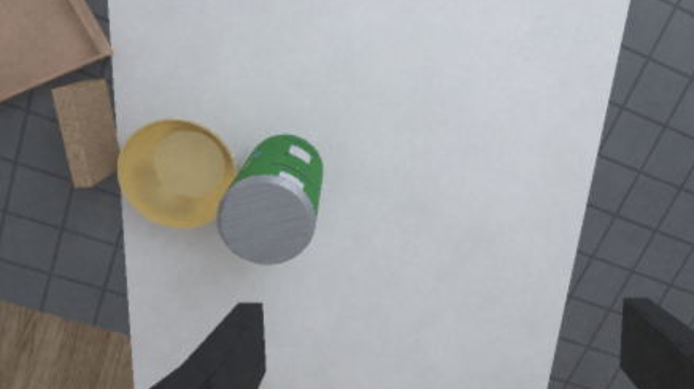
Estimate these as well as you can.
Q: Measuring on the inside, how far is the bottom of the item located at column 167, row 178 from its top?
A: 31 mm
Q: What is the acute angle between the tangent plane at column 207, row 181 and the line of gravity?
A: 89°
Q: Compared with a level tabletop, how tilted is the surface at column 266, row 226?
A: 0°
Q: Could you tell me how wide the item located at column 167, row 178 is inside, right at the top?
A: 91 mm
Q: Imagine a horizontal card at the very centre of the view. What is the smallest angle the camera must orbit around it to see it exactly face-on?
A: 20°
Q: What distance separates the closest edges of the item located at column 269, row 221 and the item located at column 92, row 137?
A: 107 mm
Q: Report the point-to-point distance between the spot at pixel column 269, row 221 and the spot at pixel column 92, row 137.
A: 170 mm
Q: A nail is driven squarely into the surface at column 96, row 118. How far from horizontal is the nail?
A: 0°
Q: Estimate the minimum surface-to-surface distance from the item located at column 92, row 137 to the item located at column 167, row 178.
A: 11 mm
